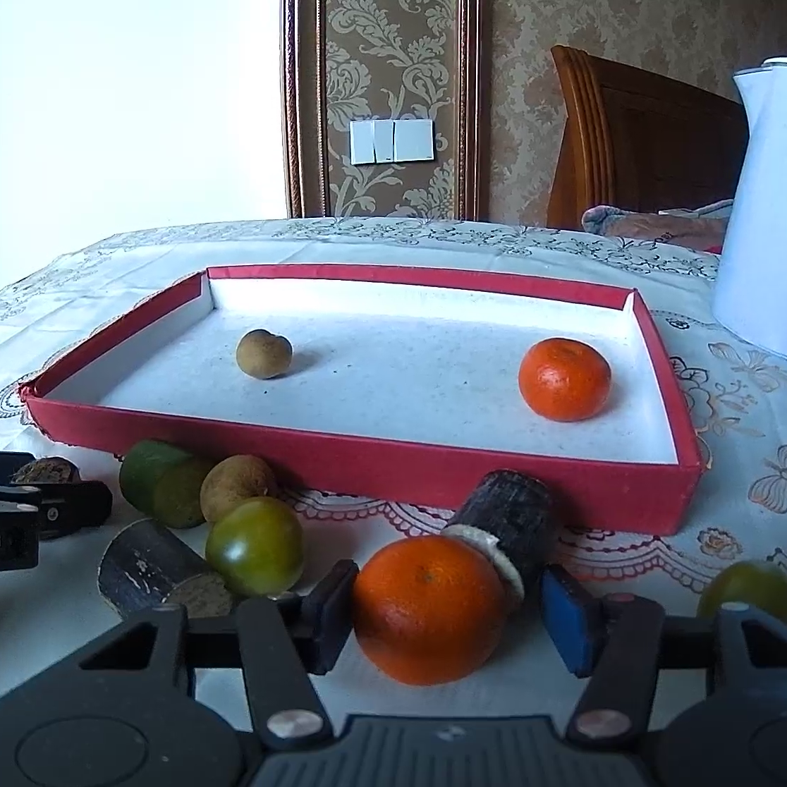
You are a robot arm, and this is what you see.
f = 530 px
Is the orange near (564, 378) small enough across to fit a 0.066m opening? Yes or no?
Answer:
Yes.
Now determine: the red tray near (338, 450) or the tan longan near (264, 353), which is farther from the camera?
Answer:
The tan longan.
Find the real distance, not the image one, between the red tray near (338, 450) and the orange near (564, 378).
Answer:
0.107m.
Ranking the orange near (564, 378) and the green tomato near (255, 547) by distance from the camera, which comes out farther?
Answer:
The orange.
